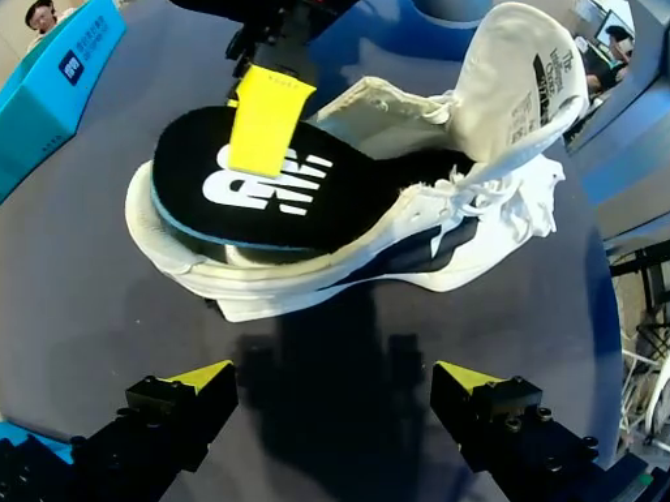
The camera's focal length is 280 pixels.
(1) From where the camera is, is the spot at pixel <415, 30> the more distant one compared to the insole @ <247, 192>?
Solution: yes
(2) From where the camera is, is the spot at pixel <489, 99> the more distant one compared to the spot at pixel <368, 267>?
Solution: no
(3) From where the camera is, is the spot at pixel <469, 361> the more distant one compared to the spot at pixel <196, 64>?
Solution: no
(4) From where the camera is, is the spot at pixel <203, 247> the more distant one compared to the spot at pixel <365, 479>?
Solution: no
